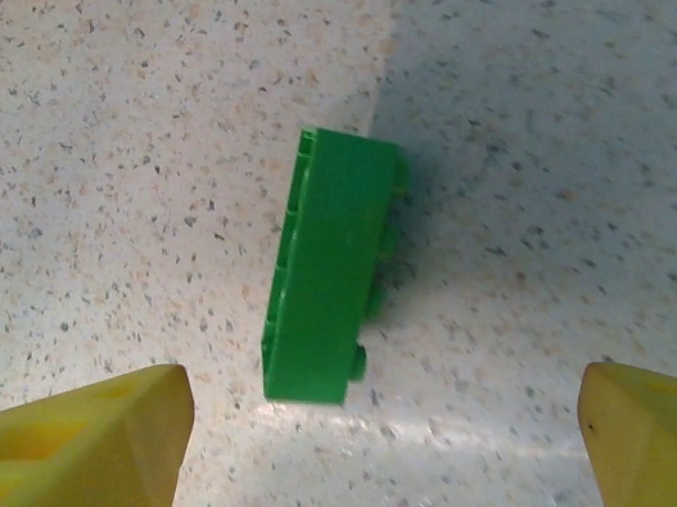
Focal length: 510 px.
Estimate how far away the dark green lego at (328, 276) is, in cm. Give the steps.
Real span ≈ 6.3 cm
Endpoints: (303, 400), (358, 138)
Span in the image = √((358 − 303)² + (400 − 138)²) = 268 px
Distance = focal length × real span / span in the image = 510 × 6.3 / 268 = 12.0 cm
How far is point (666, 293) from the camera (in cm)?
11.9
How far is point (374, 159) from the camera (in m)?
0.112
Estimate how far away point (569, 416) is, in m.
0.127
